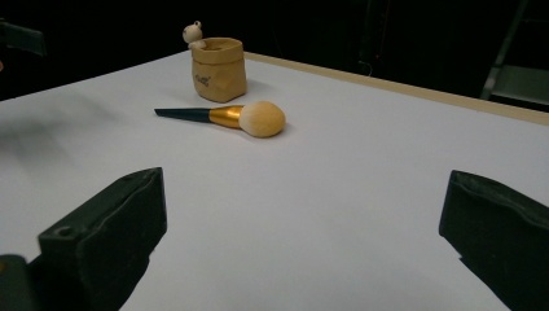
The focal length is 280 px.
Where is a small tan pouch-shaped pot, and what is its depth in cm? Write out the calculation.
Location: (218, 60)
Edges: (192, 69), (244, 69)
Apparent span = 244 - 192 = 52 px
Actual span ≈ 7.6 cm
Depth = focal length * actual span / apparent span = 280 * 7.6 / 52 = 40.9 cm
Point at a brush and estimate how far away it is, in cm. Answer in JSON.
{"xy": [258, 118], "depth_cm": 32.0}
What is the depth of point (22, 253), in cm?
21.5
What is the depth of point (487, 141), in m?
0.301
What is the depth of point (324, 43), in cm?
172.2
